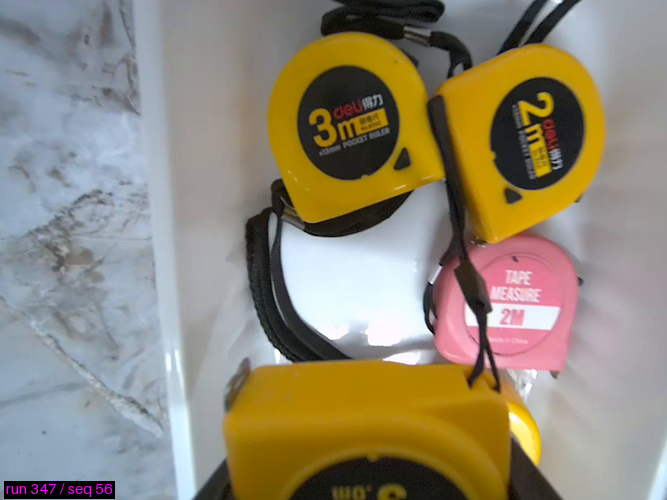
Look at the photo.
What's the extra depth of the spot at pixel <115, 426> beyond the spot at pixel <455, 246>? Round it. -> 5 centimeters
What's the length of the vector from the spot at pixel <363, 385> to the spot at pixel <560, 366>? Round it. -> 12 centimeters
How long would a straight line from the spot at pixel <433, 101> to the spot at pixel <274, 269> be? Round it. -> 9 centimeters
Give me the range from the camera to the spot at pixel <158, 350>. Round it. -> 18 centimeters
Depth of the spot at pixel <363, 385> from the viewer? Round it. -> 8 centimeters
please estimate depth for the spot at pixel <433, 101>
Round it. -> 12 centimeters
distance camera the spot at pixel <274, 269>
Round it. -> 16 centimeters
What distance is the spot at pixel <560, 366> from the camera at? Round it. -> 15 centimeters
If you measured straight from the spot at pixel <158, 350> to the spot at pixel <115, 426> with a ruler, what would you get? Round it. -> 5 centimeters
